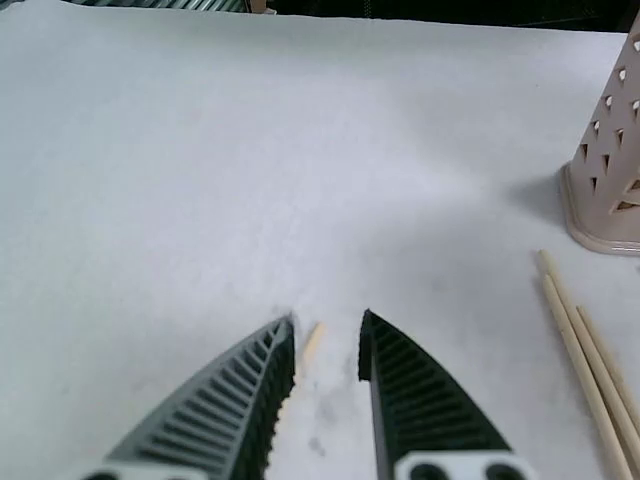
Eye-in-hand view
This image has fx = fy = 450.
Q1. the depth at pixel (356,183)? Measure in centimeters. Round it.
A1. Around 26 centimeters.

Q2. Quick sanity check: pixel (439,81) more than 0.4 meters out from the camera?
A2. no

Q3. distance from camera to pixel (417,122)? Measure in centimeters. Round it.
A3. Its depth is about 28 centimeters.

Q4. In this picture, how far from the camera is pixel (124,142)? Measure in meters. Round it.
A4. Estimated at 0.28 meters.

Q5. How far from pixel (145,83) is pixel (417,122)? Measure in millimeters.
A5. Straight line: 186 millimeters.

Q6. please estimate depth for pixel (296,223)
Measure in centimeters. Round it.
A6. Looks like 25 centimeters.

